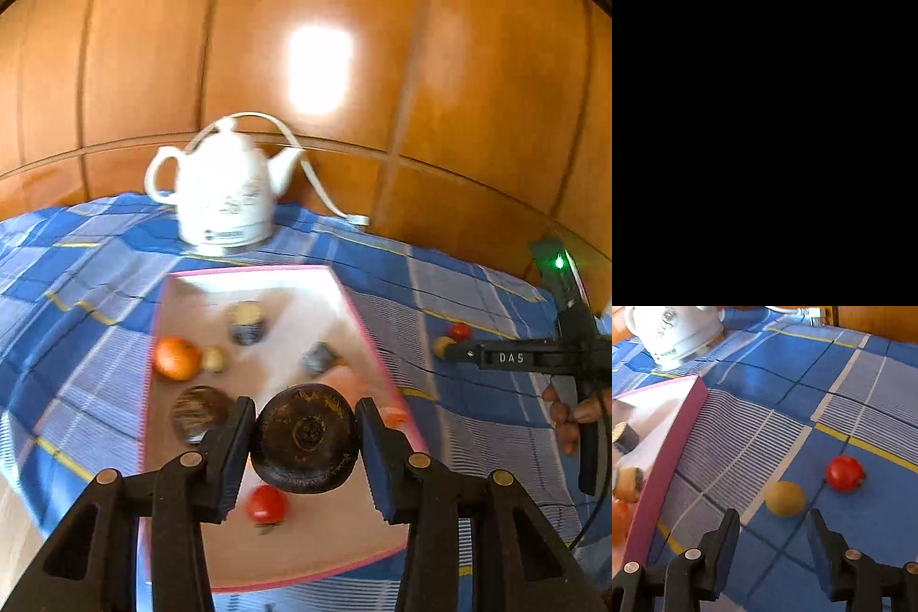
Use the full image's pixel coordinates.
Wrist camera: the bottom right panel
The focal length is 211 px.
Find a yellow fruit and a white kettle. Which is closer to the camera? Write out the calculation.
Yellow fruit: at (785, 498), depth ≈ 14.1 cm
White kettle: at (674, 321), depth ≈ 25.3 cm
Depths: 14.1 < 25.3
Closer to the camera: yellow fruit
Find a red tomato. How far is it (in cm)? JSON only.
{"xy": [844, 473], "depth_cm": 14.2}
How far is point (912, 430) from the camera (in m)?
0.168
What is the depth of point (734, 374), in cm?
24.8
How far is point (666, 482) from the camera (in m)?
0.173
